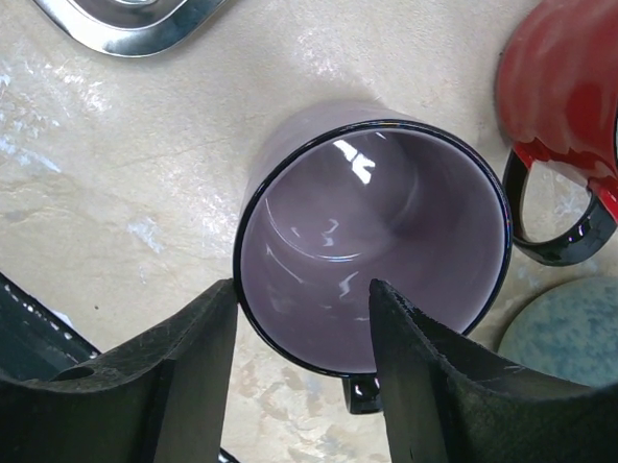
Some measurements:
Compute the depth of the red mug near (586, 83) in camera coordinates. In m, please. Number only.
0.144
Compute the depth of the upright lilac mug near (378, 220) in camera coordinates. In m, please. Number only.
0.220
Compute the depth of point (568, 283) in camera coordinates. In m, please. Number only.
0.244
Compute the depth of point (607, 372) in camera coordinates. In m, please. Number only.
0.191
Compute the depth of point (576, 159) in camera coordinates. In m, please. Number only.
0.158
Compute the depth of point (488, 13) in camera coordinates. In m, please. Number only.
0.197
